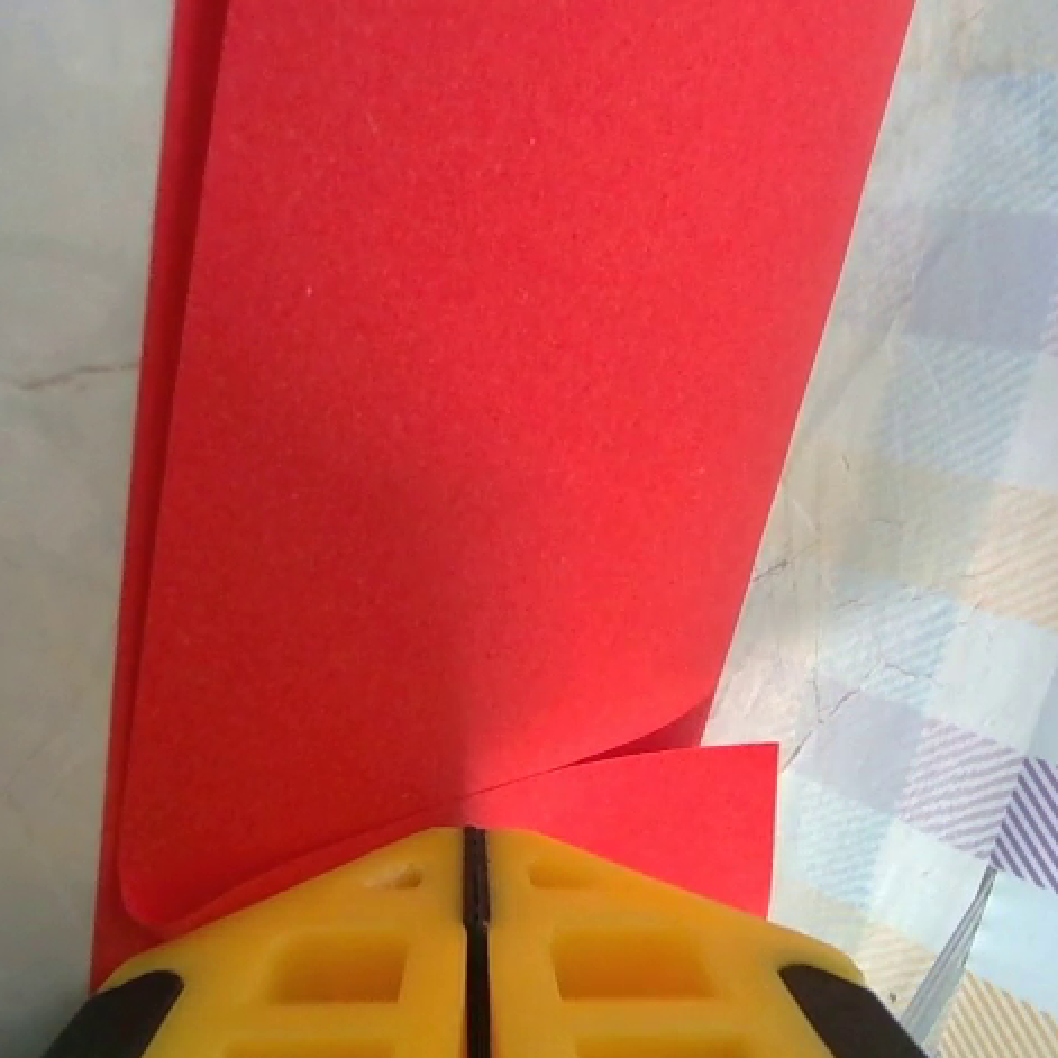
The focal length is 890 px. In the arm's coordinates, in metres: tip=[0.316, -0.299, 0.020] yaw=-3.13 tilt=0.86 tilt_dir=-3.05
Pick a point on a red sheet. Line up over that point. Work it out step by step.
Red sheet: pixel (513, 263)
Spot straight below the gripper: (457, 864)
Offset right in the picture ≈ 0.006 m
Offset up in the picture ≈ 0.062 m
Picture right, in the arm's axes = (cos(yaw), sin(yaw)) = (cos(-3.13), sin(-3.13)) = (-1.000, -0.012)
Picture up, in the arm's axes = (-sin(yaw), cos(yaw)) = (0.012, -1.000)
Move = offset right × picture right + offset up × picture up = 0.006 × (-1.000, -0.012) + 0.062 × (0.012, -1.000) = (-0.005, -0.062) m
Goal = tip + move = (0.316, -0.299) + (-0.005, -0.062) = (0.311, -0.361) m
Length of the move = √((-0.005)² + (-0.062)²) = 0.062 m
Lined up before the move (within 0.02 m)? 0.062 ≥ 0.02, so no
